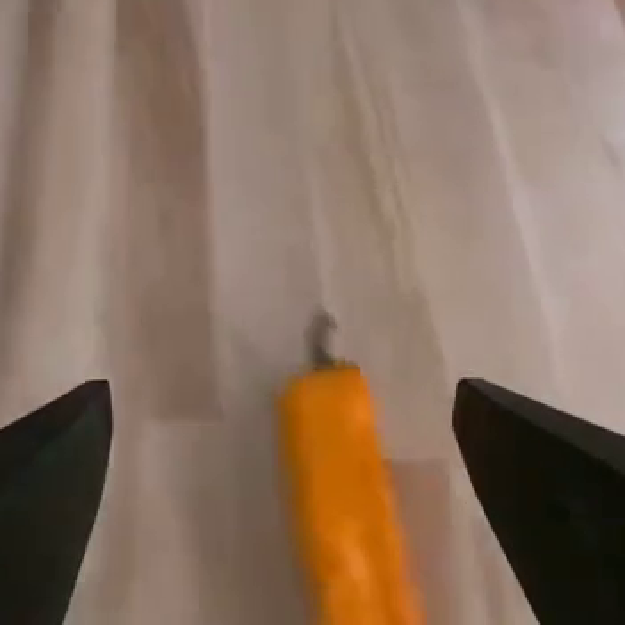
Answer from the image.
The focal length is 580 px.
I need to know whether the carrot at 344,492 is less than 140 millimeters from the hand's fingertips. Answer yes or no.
yes
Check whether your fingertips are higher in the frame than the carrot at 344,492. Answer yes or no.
yes
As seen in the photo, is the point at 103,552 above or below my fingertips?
below
